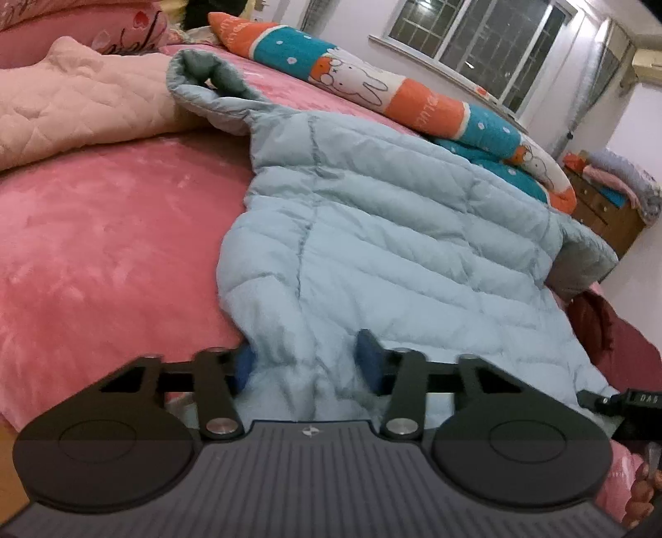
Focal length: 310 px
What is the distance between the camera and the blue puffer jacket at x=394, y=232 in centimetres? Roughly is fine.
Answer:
21
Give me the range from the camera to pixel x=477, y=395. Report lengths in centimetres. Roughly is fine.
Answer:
7
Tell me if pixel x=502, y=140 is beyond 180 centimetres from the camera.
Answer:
Nope.
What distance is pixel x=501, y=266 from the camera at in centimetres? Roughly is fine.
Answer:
23
